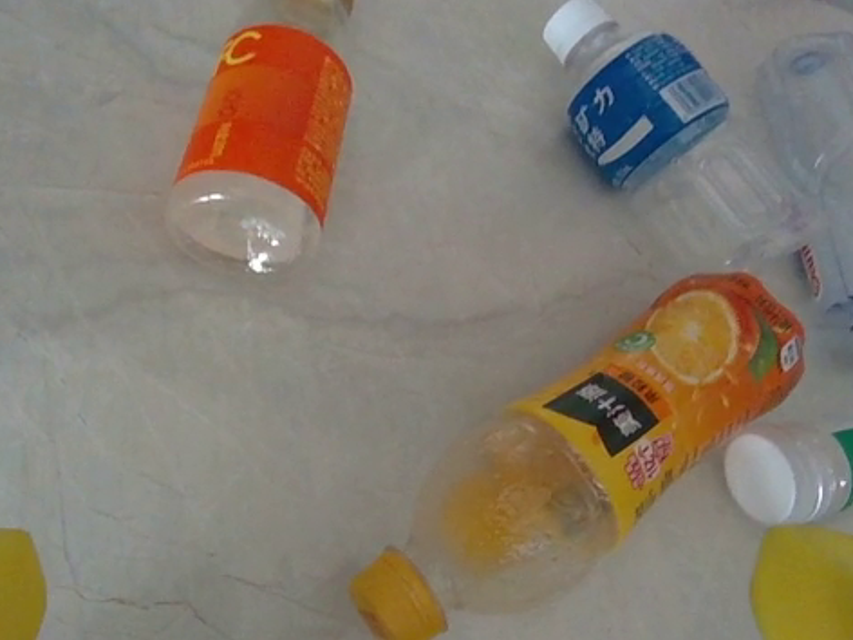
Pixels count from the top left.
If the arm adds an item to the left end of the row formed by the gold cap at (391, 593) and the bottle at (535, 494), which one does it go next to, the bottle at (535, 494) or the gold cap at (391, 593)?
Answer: the gold cap
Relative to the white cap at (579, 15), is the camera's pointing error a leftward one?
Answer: yes
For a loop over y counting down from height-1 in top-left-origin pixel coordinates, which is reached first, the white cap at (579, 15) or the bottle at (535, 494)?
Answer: the bottle
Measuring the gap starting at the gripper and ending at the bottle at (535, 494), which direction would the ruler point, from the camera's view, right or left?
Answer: right
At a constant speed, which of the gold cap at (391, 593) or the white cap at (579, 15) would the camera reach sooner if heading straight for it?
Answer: the gold cap
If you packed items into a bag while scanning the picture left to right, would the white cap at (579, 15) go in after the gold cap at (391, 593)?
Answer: yes
